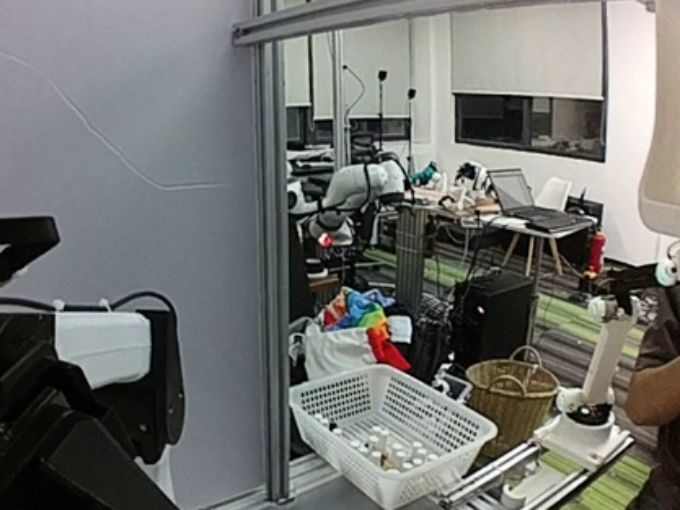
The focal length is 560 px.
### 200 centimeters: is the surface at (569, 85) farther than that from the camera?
yes

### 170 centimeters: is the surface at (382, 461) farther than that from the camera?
no

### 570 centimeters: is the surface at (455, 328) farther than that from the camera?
no

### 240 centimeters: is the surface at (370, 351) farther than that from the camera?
no

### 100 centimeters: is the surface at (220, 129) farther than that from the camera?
no

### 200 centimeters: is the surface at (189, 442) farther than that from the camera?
no

